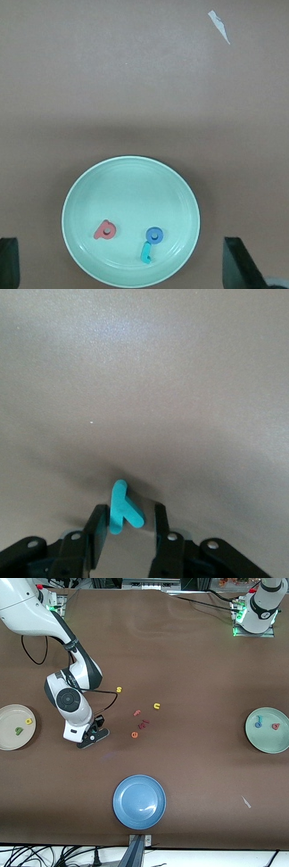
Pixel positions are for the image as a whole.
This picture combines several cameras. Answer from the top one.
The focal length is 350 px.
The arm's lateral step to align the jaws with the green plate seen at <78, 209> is 9 centimetres to the left.
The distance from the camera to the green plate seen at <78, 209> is 51 centimetres.
